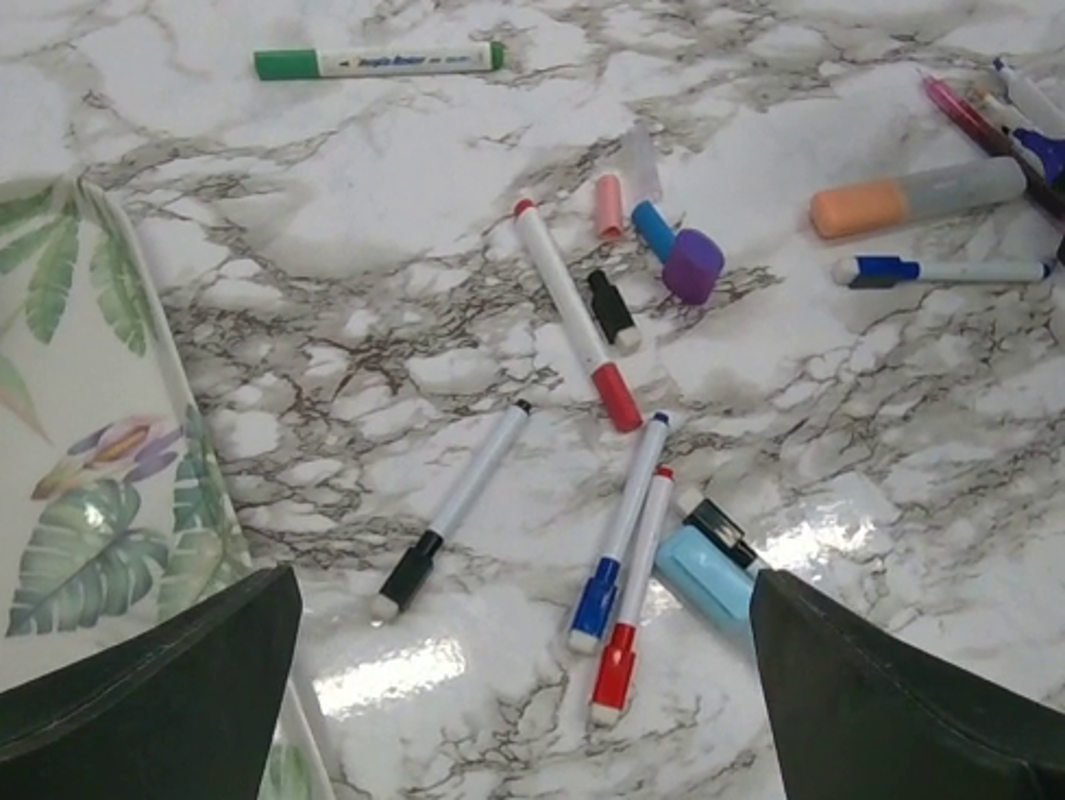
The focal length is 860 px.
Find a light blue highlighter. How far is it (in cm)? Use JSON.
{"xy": [704, 572], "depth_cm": 35.0}
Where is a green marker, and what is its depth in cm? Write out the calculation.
Pixel: (382, 57)
Edges: (255, 66), (503, 57)
Span in the image = sqrt((503 - 255)^2 + (66 - 57)^2) = 248 px
Real span: about 12.3 cm
Depth = focal length * real span / span in the image = 860 * 12.3 / 248 = 42.7 cm
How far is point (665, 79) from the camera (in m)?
0.45
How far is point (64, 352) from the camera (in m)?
0.36
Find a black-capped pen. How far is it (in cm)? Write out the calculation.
Pixel: (456, 504)
Edges: (379, 621), (521, 401)
Span in the image = sqrt((521 - 379)^2 + (621 - 401)^2) = 262 px
Real span: about 11.1 cm
Depth = focal length * real span / span in the image = 860 * 11.1 / 262 = 36.4 cm
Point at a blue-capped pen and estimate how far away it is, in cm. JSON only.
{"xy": [621, 519], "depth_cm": 36.2}
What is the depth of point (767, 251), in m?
0.42
